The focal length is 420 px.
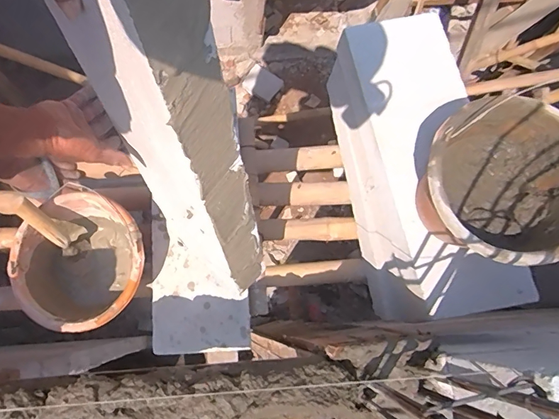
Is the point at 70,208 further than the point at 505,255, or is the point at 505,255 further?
the point at 70,208

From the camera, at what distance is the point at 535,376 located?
1.471 feet

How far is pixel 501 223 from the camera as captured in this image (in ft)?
2.31

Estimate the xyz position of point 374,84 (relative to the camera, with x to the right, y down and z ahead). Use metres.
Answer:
(0.183, -0.248, 0.856)

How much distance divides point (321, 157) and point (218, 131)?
0.61 meters

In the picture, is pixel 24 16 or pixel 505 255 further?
pixel 24 16

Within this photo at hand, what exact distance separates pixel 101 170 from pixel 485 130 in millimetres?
805

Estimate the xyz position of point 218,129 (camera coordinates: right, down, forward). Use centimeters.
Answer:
(-6.9, -9.0, 46.3)

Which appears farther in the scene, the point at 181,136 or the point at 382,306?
the point at 382,306

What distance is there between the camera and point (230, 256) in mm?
652

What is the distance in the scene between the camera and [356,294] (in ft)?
9.32

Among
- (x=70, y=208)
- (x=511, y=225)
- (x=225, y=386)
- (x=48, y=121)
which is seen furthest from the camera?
(x=70, y=208)

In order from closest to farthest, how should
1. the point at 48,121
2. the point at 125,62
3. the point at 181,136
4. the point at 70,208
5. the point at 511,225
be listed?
1. the point at 125,62
2. the point at 181,136
3. the point at 48,121
4. the point at 511,225
5. the point at 70,208

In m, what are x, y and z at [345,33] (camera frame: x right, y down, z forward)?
(0.130, -0.356, 0.868)

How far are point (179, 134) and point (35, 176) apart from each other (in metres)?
0.63

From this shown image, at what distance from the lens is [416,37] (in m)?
0.93

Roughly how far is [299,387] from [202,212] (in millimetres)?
279

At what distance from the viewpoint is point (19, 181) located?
0.85 metres

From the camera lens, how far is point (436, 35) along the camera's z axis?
91.2cm

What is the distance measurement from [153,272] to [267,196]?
0.32 meters

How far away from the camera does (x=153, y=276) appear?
868 mm

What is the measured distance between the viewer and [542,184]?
730 mm

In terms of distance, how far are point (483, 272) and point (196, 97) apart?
606mm
